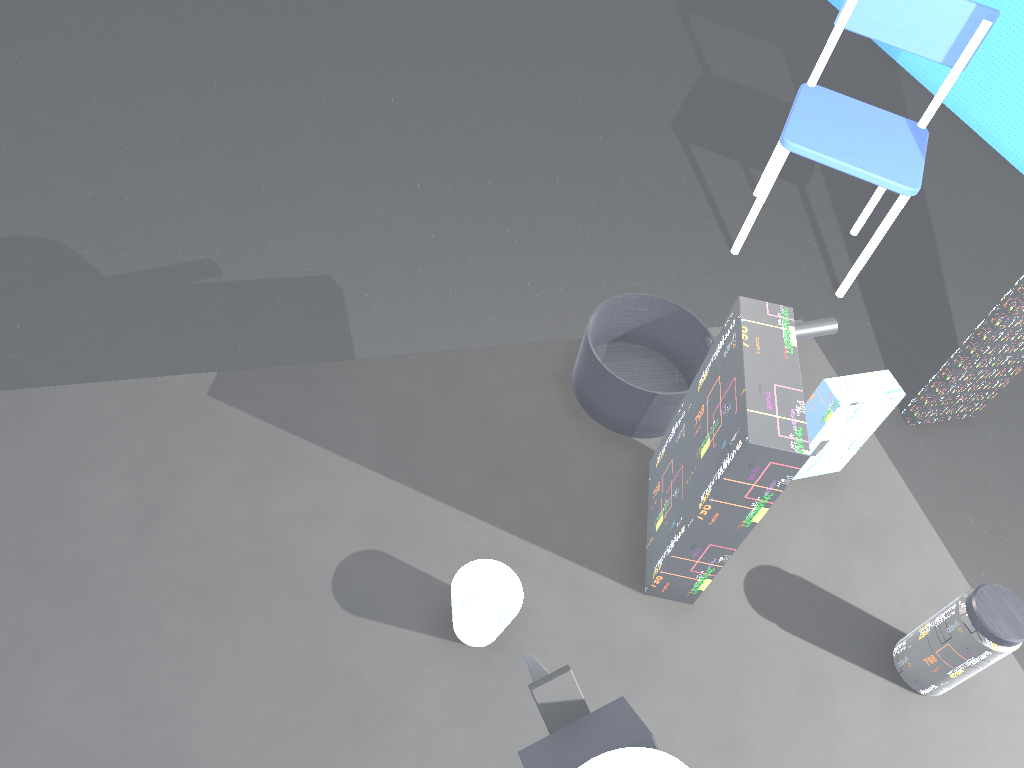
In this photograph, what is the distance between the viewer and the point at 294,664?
809 millimetres

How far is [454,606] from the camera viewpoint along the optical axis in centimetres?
79.4

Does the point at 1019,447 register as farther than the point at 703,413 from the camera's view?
Yes

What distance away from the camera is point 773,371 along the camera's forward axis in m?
0.752

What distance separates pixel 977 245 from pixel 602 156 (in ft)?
4.823

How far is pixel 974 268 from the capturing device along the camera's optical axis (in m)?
3.054

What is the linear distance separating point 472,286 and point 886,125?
4.729ft

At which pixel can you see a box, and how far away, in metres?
[846,417], 0.959 metres

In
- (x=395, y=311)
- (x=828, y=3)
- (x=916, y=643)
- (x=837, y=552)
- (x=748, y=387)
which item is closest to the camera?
(x=748, y=387)

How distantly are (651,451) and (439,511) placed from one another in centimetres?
28.7

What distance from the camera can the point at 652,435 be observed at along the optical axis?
1.058 meters

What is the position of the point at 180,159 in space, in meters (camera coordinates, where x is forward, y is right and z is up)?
(2.684, -1.074, 0.728)

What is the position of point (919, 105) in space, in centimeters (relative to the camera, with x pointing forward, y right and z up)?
(378.2, 186.1, 127.2)

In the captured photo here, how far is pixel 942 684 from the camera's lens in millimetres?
872

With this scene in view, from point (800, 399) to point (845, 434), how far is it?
0.301 metres

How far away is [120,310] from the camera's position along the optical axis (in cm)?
225.4

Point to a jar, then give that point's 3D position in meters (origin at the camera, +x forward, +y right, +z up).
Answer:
[961,639], at (0.819, 0.445, -0.253)

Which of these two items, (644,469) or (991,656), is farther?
(644,469)

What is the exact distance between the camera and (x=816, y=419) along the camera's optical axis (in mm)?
970
